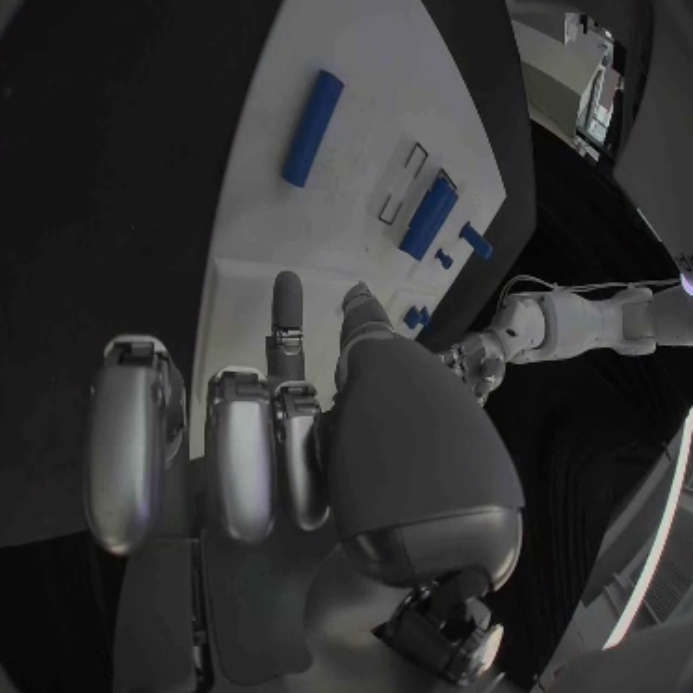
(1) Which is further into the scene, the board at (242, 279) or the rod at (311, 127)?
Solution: The board
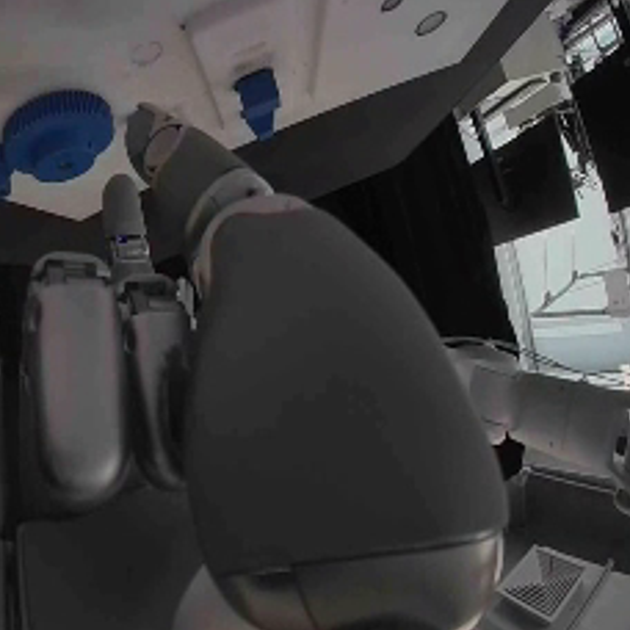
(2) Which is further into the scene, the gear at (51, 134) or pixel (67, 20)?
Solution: The gear at (51, 134)
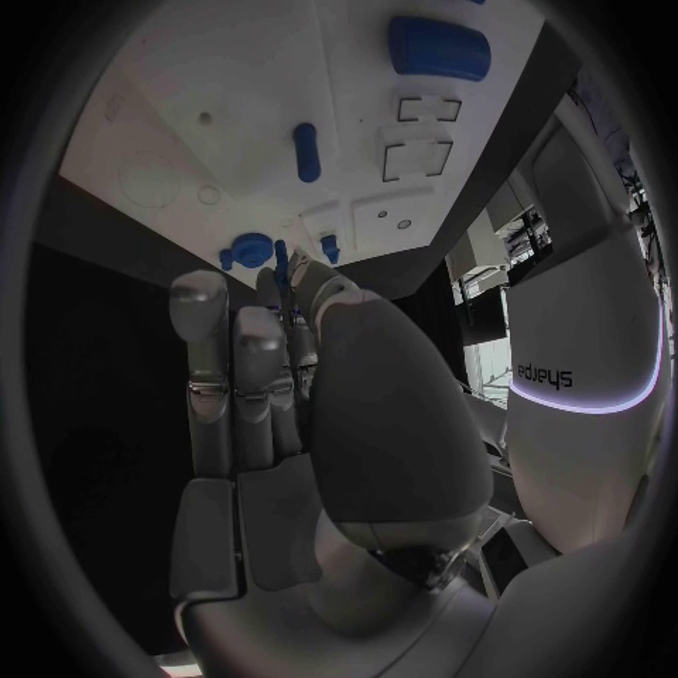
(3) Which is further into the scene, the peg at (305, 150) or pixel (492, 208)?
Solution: Pixel (492, 208)
